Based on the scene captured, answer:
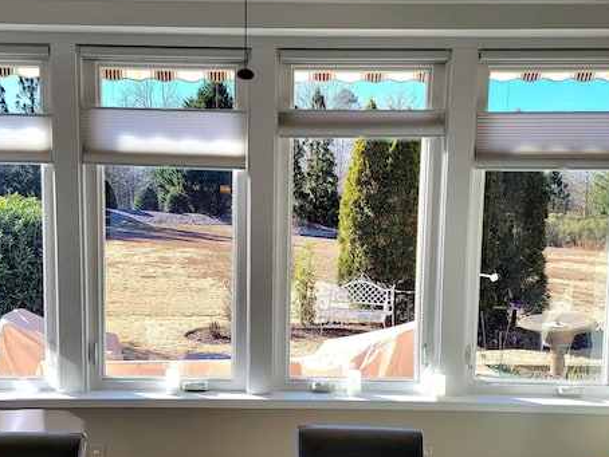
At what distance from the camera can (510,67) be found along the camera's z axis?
2946 mm

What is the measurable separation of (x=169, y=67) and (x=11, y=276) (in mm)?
1359

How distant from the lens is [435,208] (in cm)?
293

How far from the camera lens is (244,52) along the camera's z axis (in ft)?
9.20

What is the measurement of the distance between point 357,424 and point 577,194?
5.38 feet

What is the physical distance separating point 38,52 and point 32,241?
37.3 inches

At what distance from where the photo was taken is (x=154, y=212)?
2866mm

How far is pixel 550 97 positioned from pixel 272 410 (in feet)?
6.98

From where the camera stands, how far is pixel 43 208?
2784 mm

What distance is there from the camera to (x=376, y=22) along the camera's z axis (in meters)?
2.71

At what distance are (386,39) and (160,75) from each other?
3.75 ft

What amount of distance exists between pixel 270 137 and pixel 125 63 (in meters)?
0.83

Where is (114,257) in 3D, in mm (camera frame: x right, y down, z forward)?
(-993, 154, 2851)

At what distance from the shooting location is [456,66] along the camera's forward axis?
112 inches

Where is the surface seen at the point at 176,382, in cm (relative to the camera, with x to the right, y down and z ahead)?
(-66, 80, 282)

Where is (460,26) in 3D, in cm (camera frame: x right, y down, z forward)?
(72, -94, 273)

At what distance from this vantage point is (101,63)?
9.19 feet

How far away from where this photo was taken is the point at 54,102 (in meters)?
2.69
